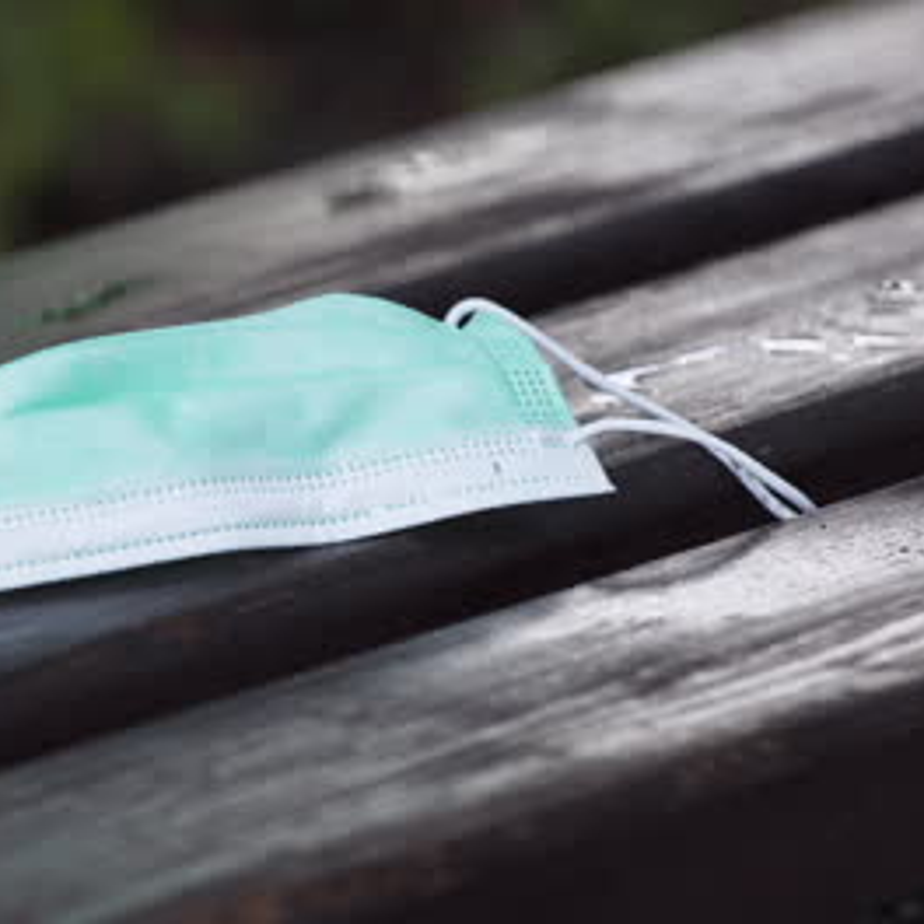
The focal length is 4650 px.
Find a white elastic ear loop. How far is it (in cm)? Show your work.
Pixel: (659, 411)
Endpoints: (460, 302), (813, 509)
Size in pixels = √((813 - 460)² + (509 - 302)²) = 409 px
True size ≈ 8.7 cm
Depth = focal length · true size / size in pixels = 4650 · 8.7 / 409 = 98.9 cm
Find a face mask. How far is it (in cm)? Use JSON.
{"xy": [173, 463], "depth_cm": 96.4}
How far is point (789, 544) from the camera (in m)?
0.93
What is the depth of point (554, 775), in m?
0.84
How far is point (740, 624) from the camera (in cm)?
89.2
